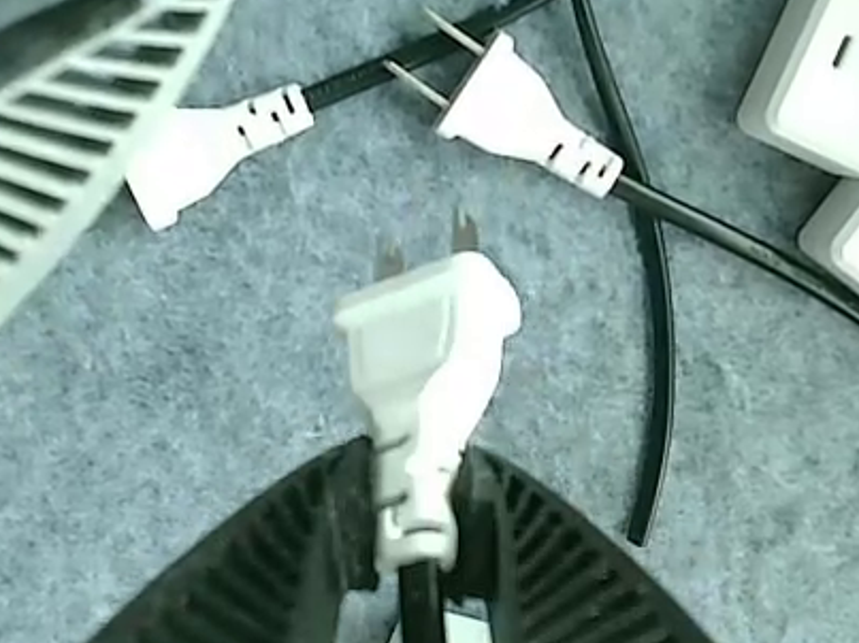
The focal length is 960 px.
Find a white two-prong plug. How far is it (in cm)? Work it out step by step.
Location: (504, 111)
Edges: (471, 142), (541, 79)
Size in pixels = √((541 − 471)² + (142 − 79)²) = 94 px
Physical size ≈ 1.9 cm
Distance = focal length × physical size ÷ size in pixels = 960 × 1.9 ÷ 94 = 19.4 cm
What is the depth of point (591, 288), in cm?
21.3
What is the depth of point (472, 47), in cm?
19.2
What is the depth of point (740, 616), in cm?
23.6
